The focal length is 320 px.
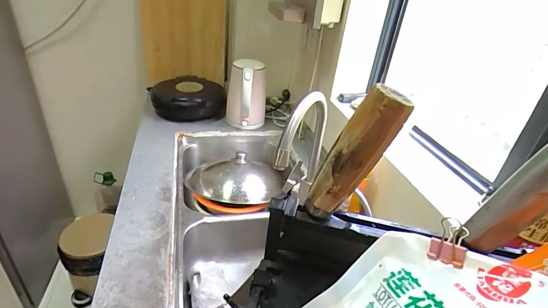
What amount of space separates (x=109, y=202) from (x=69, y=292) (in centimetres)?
48.1

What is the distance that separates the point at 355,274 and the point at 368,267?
1.0cm

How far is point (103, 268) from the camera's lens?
62.9cm

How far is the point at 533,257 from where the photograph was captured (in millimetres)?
179

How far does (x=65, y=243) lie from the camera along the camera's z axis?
127.6 cm

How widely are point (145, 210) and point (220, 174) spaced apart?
1.018 ft

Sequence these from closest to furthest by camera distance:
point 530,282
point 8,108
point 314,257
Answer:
point 530,282, point 314,257, point 8,108

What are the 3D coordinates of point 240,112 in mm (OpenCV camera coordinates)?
(-126, -156, 1212)

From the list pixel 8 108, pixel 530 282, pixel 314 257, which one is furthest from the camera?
pixel 8 108

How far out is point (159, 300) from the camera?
1.922ft

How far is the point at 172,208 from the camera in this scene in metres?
0.834

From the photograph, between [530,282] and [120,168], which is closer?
[530,282]

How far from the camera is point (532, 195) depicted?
7.79 inches

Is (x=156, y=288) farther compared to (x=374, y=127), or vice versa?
(x=156, y=288)

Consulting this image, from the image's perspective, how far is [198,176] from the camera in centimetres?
109.2

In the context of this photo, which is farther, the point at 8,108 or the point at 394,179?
the point at 8,108

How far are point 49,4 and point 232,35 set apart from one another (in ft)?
2.468

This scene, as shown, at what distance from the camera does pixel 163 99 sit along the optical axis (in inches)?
46.13

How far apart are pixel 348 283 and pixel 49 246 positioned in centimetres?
202.1

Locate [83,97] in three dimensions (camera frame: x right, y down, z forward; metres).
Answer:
(-0.911, -0.269, 1.536)

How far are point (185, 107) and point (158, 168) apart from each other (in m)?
0.312

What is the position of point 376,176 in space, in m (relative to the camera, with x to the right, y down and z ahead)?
(0.251, 0.054, 0.784)

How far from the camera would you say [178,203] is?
89.1cm
